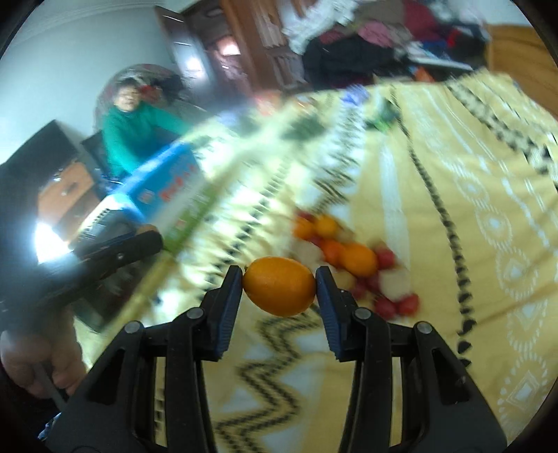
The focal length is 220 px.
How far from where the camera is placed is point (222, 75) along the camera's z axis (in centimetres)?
246.9

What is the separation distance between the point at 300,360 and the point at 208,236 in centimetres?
26.0

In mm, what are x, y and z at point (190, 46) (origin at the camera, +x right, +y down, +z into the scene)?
(-1054, -2180, 1844)

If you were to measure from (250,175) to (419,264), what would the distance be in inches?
15.00

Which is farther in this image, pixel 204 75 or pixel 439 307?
pixel 204 75

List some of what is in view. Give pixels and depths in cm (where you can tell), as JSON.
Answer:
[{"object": "wooden cabinet", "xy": [66, 195]}, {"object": "blue box", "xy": [167, 188], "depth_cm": 34.4}]

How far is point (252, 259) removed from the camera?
312mm

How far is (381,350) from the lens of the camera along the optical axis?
0.054 meters

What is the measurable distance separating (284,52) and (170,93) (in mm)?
1183

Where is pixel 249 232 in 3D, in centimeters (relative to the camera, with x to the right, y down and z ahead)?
(-4.4, 1.8, 35.5)

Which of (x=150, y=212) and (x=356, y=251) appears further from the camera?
(x=150, y=212)

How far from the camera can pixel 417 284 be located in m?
0.198

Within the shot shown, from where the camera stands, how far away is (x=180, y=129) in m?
1.241

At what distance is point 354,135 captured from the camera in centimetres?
53.7

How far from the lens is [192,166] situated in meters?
0.394

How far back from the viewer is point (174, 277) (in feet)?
1.024

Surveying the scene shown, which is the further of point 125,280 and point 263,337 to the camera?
point 125,280

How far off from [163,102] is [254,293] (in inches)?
84.59
